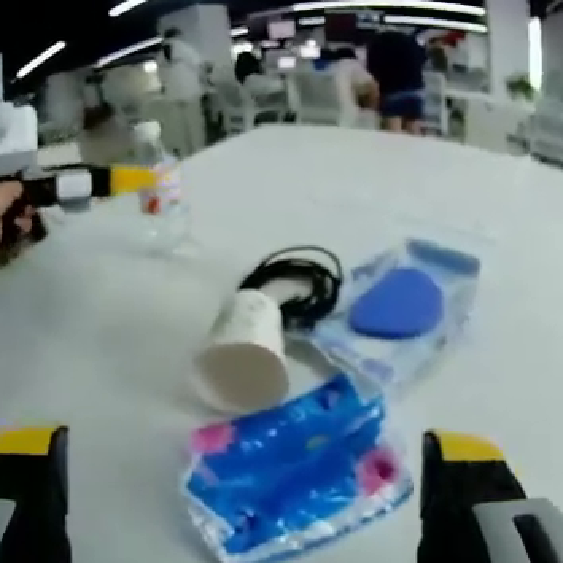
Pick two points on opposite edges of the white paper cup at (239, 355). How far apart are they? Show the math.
Real span: about 9.0 cm
Endpoints: (233, 295), (245, 412)
Span in the image = sqrt((245 - 233)^2 + (412 - 295)^2) = 118 px
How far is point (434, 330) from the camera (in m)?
0.261
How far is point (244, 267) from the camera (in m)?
0.400
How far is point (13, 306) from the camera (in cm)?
40.8
